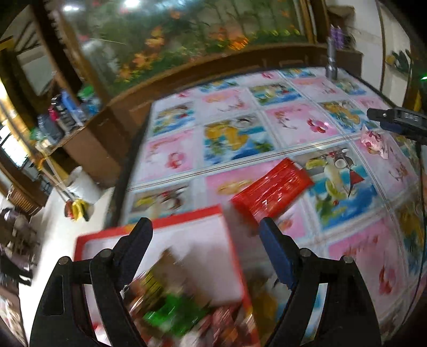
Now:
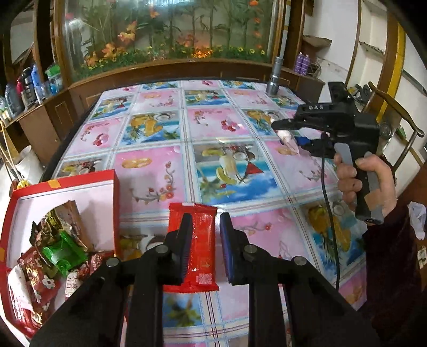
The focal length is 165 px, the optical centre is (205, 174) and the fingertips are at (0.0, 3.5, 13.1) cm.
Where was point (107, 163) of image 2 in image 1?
[196, 190]
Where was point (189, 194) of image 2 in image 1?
[308, 219]
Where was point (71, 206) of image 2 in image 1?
[172, 259]
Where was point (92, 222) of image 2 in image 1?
[200, 270]
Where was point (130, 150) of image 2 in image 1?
[221, 171]
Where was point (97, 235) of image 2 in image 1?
[210, 285]
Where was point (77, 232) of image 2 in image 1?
[189, 290]
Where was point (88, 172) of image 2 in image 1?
[174, 205]
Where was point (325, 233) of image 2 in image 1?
[411, 235]
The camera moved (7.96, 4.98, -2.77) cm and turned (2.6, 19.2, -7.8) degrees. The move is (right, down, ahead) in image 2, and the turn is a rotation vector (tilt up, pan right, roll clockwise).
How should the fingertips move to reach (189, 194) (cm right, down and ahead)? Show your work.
Same point in image 1: (308, 219)
Lens distortion: too large to triangulate
Depth ~ 23.0 cm
Right of the camera = (x - centre x) * depth / focal length = (189 - 205) * 23.0 / 165 = -2.2 cm
Down from the camera = (y - centre y) * depth / focal length = (194 - 174) * 23.0 / 165 = 2.8 cm
From the fingertips = (right, down, depth) - fingertips = (-2.2, 2.8, 23.0) - (0.0, 3.5, 13.1) = (-2.2, -0.7, 9.9) cm
Between the fingers? no
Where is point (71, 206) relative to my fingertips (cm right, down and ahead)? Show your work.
Same point in image 1: (172, 259)
Lens distortion: large, but it has little effect on this depth
Without the rotation = (172, 259) rotated by (-2.6, -19.2, 7.8) degrees = (91, 272)
Disparity in y = 272 - 206 = 66 px
Pixels from centre = 272 - 174 = 98 px
Depth = (focal length * move down - pixels from centre * move ahead) / disparity = (165 * 4.98 - 98 * (-2.77)) / 66 = (821.7 - (-271.46)) / 66 = 1093.16 / 66 = 16.6 cm
Right of the camera ~ -18.3 cm
Down from the camera ~ 4.3 cm
From the fingertips = (right, down, depth) - fingertips = (-18.3, 4.3, 16.6) - (0.0, 3.5, 13.1) = (-18.3, 0.8, 3.5) cm
Between the fingers? no
